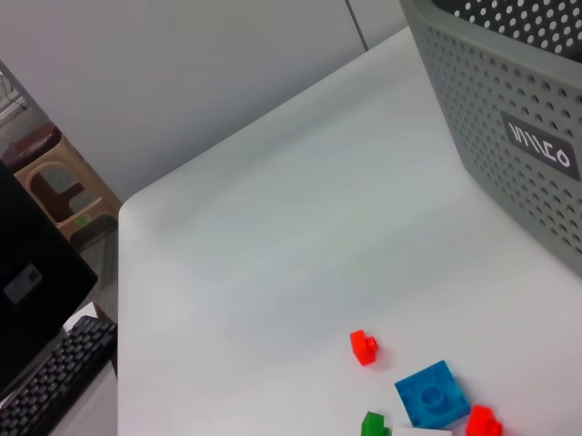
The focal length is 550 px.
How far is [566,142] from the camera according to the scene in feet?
0.796

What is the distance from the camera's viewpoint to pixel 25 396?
2.642 feet

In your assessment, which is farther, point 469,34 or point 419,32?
point 419,32

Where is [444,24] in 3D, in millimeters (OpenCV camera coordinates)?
(76, -101, 286)

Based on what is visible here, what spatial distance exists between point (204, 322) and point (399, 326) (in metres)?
0.174

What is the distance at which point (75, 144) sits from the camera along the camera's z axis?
28.60 inches

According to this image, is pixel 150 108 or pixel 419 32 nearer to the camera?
pixel 419 32

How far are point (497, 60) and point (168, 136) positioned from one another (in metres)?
0.552

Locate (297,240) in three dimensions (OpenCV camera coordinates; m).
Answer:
(0.001, 0.016, 0.474)

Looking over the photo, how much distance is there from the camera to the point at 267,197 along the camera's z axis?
550 millimetres

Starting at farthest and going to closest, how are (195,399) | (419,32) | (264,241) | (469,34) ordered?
(264,241) → (195,399) → (419,32) → (469,34)

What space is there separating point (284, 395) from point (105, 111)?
48.8 centimetres

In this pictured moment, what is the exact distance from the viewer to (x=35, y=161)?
2.274 m

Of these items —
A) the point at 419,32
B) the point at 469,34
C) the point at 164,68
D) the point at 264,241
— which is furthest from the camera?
the point at 164,68

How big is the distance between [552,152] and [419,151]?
0.229m

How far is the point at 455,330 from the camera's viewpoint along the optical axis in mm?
334

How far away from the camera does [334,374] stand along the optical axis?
13.88 inches

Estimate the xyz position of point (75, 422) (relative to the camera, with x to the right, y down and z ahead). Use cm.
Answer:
(-29.9, 27.3, 75.1)

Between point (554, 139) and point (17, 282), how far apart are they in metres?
0.676

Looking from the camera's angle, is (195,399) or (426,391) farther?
(195,399)

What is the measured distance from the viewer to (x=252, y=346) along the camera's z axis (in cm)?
40.7

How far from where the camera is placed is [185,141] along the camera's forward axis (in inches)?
29.31

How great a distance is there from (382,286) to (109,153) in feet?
1.596
